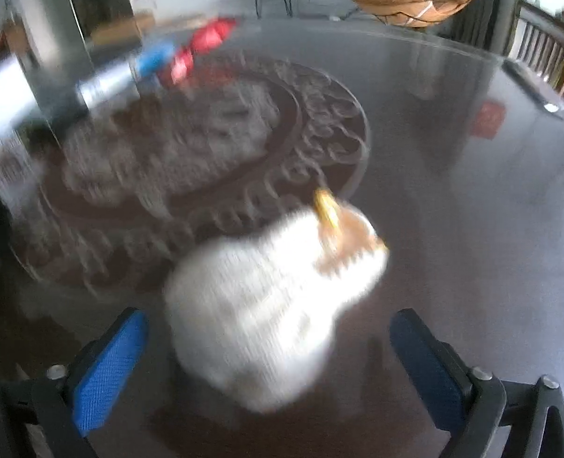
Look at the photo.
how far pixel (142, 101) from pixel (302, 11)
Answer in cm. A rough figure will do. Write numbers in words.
two hundred fifty-eight centimetres
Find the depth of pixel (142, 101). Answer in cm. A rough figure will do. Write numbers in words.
twenty-six centimetres
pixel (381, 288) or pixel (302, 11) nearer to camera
pixel (381, 288)
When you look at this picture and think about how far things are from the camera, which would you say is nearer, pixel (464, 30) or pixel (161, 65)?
pixel (161, 65)
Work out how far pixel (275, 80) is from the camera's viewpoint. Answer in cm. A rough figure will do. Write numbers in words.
twenty-seven centimetres
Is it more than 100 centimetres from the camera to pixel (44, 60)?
yep
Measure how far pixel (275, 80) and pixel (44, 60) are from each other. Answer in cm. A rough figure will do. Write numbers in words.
four hundred thirty-nine centimetres
